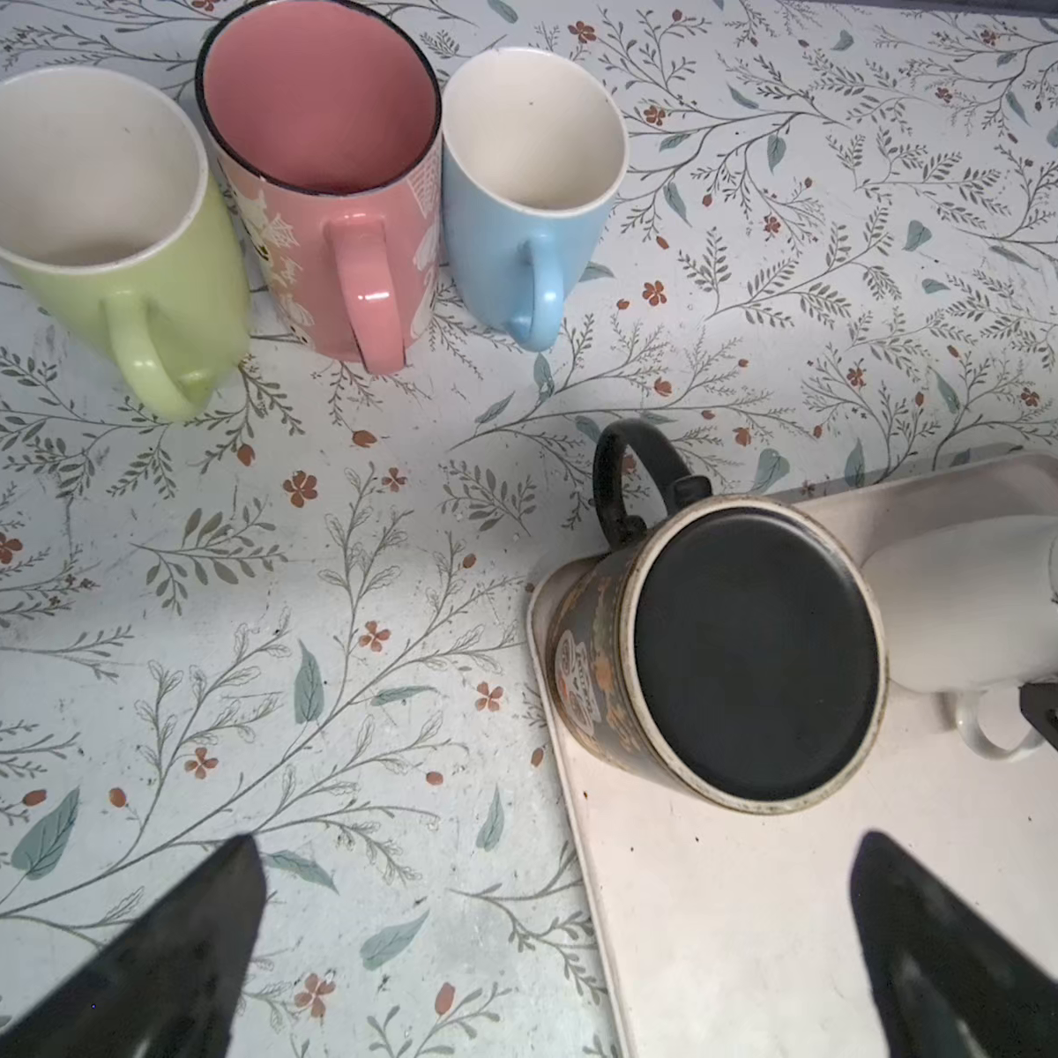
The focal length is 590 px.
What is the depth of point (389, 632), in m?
0.291
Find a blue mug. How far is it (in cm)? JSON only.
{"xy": [534, 126], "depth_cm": 29.2}
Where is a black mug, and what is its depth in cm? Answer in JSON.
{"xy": [717, 641], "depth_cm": 20.3}
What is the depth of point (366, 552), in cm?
29.8
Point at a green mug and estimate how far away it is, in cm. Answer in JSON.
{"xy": [82, 189], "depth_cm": 24.9}
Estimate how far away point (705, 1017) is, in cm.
27.4
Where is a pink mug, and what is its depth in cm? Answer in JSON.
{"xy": [317, 82], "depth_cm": 25.4}
